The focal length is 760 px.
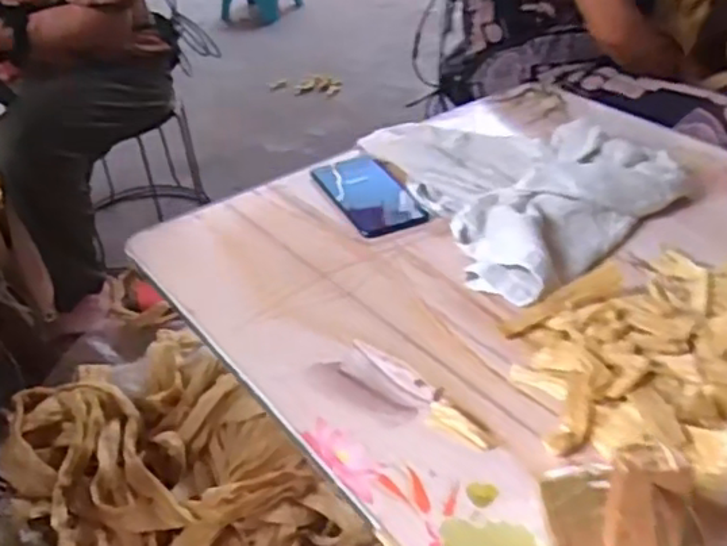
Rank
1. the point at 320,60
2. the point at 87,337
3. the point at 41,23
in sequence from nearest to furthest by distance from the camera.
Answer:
the point at 41,23, the point at 87,337, the point at 320,60

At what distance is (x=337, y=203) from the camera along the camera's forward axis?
0.78 meters

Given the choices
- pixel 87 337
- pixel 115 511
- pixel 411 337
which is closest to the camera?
pixel 411 337

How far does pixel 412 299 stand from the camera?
65.7 cm

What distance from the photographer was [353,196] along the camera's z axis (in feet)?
2.60

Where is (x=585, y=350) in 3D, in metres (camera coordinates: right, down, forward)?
(0.163, 0.057, 0.558)

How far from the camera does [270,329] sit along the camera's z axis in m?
0.62

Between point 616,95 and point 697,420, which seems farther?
point 616,95

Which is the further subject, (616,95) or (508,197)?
(616,95)

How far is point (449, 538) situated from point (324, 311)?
0.23 metres

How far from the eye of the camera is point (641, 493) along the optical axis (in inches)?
15.67

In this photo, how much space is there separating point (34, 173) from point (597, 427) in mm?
929

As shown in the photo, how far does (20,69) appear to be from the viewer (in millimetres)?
1302

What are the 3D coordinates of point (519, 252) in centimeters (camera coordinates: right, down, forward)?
(13.1, -1.8, 63.9)

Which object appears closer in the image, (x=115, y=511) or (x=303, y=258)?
(x=303, y=258)

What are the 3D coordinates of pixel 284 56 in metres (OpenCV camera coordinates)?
(-0.241, -0.663, 2.330)

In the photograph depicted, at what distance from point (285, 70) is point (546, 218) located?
1697 mm

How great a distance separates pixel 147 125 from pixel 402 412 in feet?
3.19

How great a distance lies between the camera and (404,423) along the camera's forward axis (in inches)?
21.21

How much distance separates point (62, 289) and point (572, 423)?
3.420 feet

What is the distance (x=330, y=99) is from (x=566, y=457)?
1750 millimetres

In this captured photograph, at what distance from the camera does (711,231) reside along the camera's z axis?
0.71 meters

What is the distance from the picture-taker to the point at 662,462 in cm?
39.5
